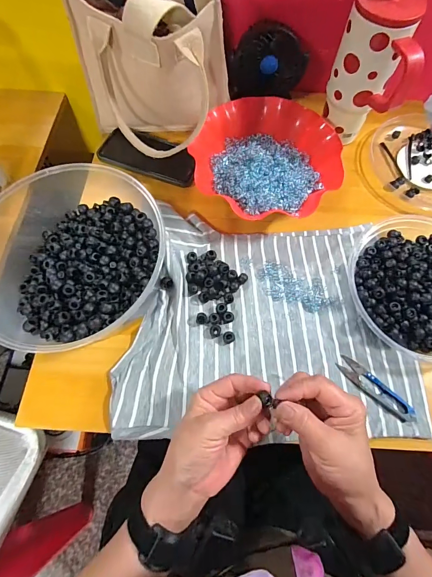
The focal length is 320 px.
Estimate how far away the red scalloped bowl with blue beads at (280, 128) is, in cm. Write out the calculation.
Endpoints: (188, 148), (342, 148)
Real span ≈ 24.2 cm
Span in pixels = 342 − 188 = 154 px
Distance from the camera = focal length × real span ÷ span in pixels = 320 × 24.2 ÷ 154 = 50.3 cm
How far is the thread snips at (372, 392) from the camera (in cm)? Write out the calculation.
Endpoints: (341, 358), (414, 418)
Real span ≈ 11.8 cm
Span in pixels = √((414 − 341)² + (418 − 358)²) = 94 px
Distance from the camera = focal length × real span ÷ span in pixels = 320 × 11.8 ÷ 94 = 40.2 cm
